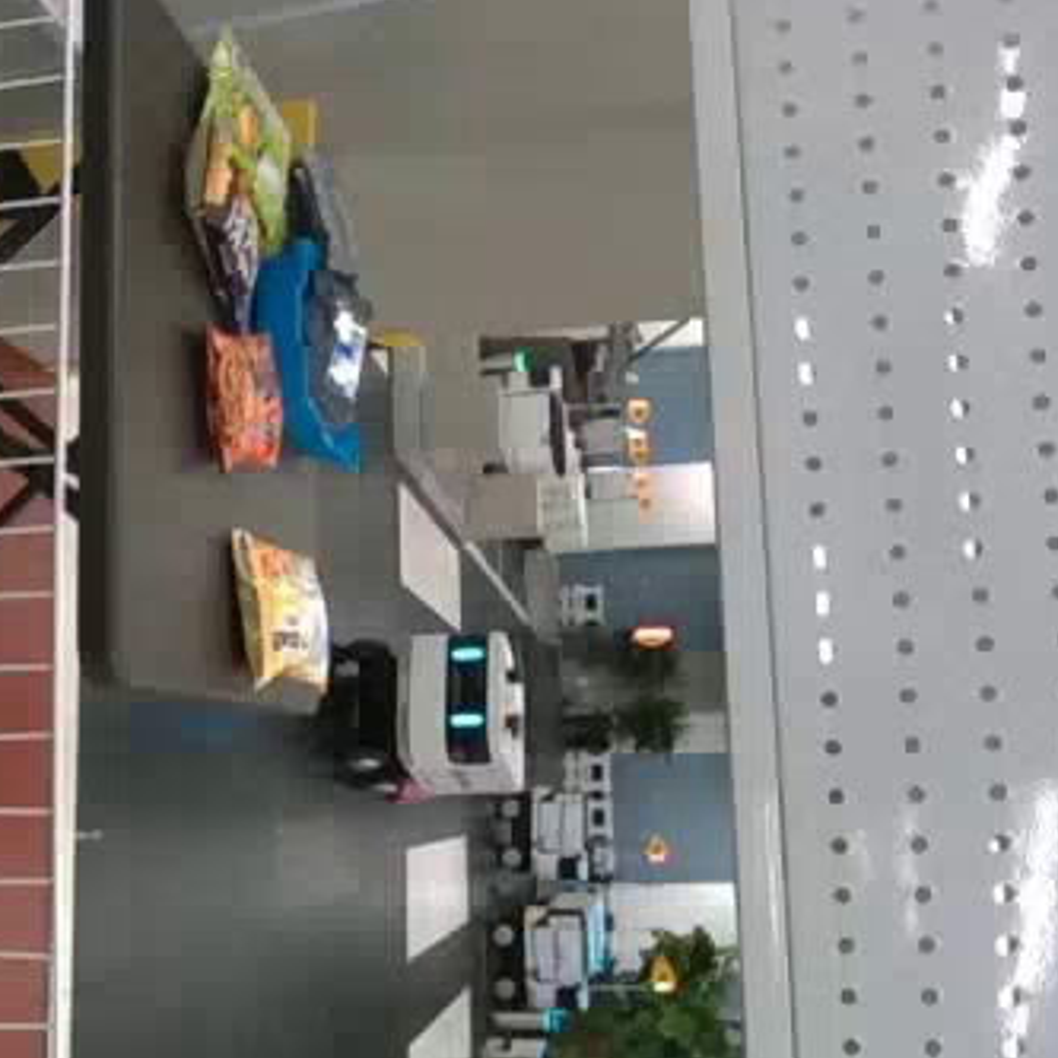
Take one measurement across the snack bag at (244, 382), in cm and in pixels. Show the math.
True size ≈ 14.8 cm
Edges: (244, 338), (244, 462)
Size in pixels = 462 - 338 = 124 px
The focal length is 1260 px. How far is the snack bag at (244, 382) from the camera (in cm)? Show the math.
Distance = focal length · true size / size in pixels = 1260 · 14.8 / 124 = 150.4 cm
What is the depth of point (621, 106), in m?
1.72
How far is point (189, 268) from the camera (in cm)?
141.8
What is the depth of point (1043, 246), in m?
0.41
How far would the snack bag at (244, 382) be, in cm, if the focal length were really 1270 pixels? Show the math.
Distance = focal length · true size / size in pixels = 1270 · 14.8 / 124 = 151.6 cm
